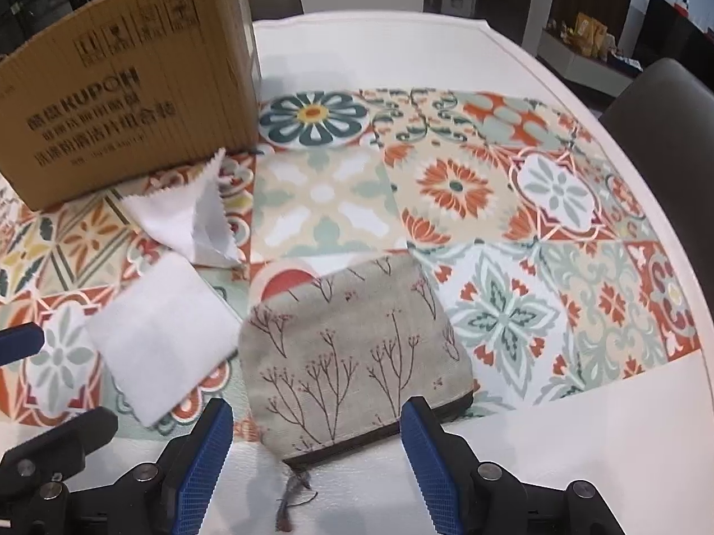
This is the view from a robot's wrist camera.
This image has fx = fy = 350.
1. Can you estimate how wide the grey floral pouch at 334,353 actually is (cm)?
9.8 cm
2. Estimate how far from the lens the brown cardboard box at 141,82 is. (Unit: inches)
6.5 in
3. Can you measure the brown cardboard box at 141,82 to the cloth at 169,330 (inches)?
6.4 in
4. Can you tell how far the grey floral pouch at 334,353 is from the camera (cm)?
15.1 cm
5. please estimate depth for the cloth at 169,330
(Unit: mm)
176 mm
